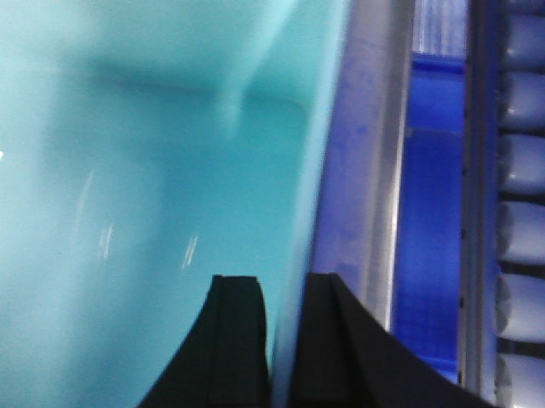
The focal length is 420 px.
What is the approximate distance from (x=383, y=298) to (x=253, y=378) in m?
0.143

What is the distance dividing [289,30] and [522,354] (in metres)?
0.185

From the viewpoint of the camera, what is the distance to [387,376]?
0.072 metres

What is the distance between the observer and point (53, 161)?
0.210 meters

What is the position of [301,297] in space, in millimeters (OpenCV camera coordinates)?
(7, 27, 103)

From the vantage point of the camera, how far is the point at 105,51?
227mm

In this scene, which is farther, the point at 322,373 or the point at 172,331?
the point at 172,331

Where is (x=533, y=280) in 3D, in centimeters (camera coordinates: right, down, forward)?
(11.8, 4.1, 19.1)

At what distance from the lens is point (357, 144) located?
22.1 cm

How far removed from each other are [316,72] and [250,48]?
3.7 cm

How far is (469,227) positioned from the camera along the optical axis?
23.9 cm

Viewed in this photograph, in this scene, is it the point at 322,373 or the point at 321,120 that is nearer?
the point at 322,373

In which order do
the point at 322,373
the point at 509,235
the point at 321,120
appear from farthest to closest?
the point at 509,235, the point at 321,120, the point at 322,373

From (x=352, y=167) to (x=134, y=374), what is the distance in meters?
0.150

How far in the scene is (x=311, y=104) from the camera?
0.223 metres

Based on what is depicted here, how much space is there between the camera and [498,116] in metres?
0.220

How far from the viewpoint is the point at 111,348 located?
0.206 metres

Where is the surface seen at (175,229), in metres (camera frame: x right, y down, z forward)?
(-0.047, 0.020, 0.207)

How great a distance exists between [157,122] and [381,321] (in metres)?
0.151

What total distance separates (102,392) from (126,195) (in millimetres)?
95

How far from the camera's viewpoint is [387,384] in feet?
0.228

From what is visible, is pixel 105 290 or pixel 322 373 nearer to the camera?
pixel 322 373

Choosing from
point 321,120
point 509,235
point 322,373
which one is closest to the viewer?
point 322,373
